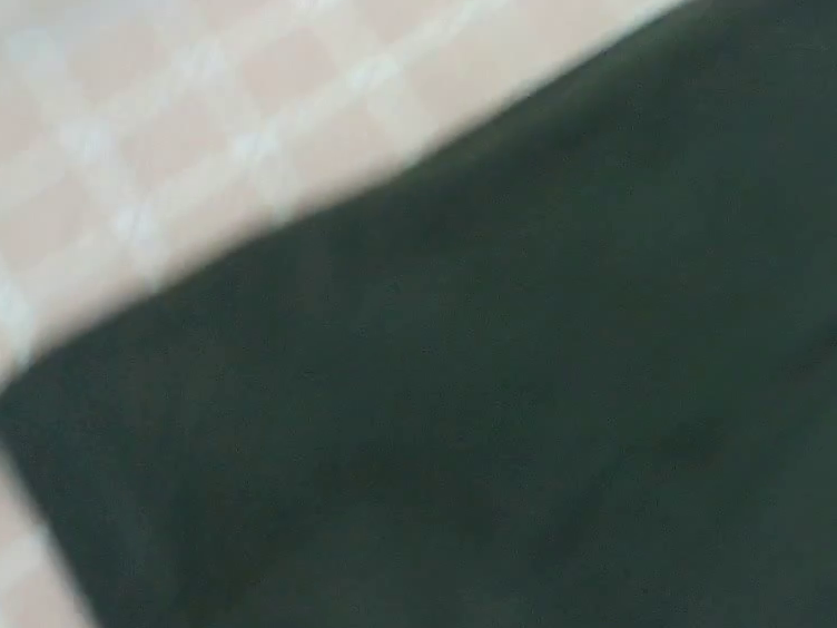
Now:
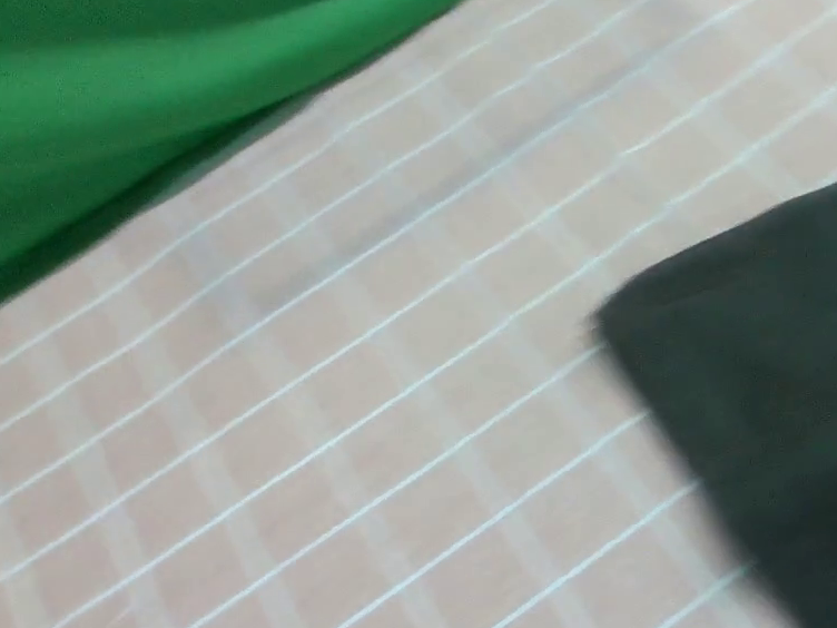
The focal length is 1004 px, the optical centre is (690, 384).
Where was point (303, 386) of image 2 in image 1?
out of view
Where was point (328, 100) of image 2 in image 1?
out of view
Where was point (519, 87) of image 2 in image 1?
out of view
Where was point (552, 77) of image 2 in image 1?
out of view
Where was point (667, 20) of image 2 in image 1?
out of view
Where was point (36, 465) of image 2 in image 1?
out of view
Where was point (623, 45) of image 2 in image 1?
out of view
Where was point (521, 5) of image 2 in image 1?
out of view
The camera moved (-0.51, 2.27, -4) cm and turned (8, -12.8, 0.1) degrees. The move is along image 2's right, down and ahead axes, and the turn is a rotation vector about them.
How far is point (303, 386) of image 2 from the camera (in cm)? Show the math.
Match in image 1: out of view, so can't triangulate
Estimated depth ≈ 45.2 cm
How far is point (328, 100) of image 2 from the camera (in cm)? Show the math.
Match in image 1: out of view, so can't triangulate
Estimated depth ≈ 53.6 cm
